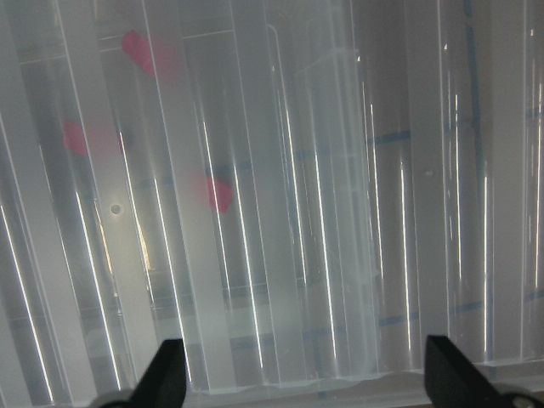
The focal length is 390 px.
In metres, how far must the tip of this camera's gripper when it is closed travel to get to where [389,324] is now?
0.410

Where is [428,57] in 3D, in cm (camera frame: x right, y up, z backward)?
(17.9, 17.0, -46.3)

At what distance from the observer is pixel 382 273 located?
0.515 meters

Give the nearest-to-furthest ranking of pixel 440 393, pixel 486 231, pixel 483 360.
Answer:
pixel 440 393 → pixel 486 231 → pixel 483 360

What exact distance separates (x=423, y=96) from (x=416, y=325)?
0.301m

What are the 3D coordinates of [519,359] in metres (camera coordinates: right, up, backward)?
(0.339, -0.221, -0.546)

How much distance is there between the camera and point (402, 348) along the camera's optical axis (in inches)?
21.13

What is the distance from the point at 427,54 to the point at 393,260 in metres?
0.256

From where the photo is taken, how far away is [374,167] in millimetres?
487

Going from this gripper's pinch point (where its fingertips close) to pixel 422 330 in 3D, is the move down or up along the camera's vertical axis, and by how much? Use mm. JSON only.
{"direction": "down", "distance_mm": 115}

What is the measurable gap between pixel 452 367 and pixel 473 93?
435 millimetres

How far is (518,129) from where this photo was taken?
0.482 m

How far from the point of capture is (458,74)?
0.467 metres

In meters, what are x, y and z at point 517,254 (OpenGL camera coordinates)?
(0.315, -0.070, -0.515)

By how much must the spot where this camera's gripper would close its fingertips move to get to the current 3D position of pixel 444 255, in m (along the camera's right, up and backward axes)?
(0.207, -0.011, -0.353)

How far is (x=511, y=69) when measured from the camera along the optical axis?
0.468 metres

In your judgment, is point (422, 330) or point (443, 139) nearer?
point (443, 139)

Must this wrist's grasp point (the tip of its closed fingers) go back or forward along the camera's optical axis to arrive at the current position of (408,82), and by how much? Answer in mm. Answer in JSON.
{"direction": "forward", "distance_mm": 308}

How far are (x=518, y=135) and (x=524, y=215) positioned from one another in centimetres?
10.4

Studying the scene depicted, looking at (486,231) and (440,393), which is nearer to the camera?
(440,393)

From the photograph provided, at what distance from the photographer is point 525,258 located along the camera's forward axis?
51.6 cm

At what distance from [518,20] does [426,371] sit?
47.3 centimetres

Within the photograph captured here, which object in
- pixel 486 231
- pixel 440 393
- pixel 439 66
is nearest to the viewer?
pixel 440 393

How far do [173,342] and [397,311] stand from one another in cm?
44.2

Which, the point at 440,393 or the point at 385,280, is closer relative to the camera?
the point at 440,393

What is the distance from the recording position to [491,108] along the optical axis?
47.6 cm

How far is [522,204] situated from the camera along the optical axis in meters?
0.501
